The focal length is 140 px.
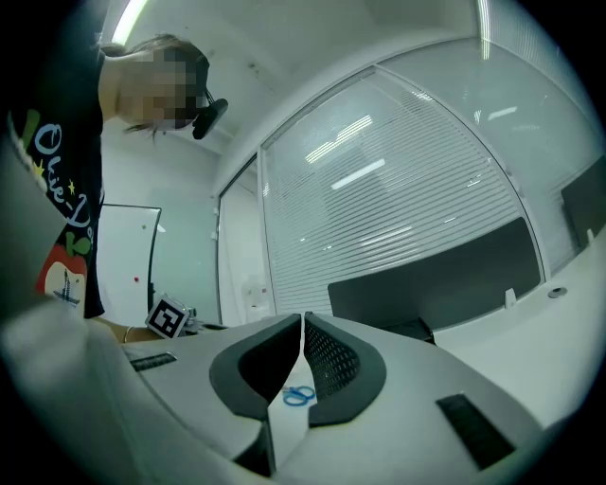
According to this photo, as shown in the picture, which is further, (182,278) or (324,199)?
(182,278)

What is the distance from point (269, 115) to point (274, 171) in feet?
2.98

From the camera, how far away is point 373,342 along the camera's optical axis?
0.199 feet

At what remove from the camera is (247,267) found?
129.9 cm

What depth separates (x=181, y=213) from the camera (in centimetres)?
131.7

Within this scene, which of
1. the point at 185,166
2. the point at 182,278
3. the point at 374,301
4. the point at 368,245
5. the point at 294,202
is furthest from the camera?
the point at 185,166

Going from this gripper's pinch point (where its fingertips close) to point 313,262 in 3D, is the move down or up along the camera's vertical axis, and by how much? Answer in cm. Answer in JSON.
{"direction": "down", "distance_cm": 4.7}

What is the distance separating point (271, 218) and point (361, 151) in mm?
659

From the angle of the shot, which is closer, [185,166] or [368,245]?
[368,245]

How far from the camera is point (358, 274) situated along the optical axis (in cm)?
54.2

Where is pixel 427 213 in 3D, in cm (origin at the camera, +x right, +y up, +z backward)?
(44.1, 10.1, -41.5)

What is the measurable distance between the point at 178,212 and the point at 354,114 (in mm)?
1883

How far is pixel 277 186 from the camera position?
3.124 feet

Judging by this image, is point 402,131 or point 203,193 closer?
point 402,131

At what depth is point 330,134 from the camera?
2.440ft

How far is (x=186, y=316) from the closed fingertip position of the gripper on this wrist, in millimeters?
228

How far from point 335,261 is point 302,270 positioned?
0.598 feet

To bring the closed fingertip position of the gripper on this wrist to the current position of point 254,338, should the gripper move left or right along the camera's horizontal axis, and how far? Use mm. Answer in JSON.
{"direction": "left", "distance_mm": 20}

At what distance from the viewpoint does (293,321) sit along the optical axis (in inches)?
3.72

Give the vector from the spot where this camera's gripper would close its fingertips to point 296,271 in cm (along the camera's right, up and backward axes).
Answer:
(-3.1, -9.9, -62.1)

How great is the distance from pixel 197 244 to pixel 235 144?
143.1cm

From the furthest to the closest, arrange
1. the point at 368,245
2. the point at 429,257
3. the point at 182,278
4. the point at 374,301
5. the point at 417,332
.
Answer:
the point at 182,278 > the point at 368,245 > the point at 374,301 > the point at 429,257 > the point at 417,332

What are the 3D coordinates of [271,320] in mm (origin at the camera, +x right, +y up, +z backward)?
(-24, -57, -94)

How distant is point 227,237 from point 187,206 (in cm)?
61.5

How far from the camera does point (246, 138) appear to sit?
144.5cm

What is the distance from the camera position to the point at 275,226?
34.94 inches

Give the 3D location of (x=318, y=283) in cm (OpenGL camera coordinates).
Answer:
(6.6, -19.2, -64.0)
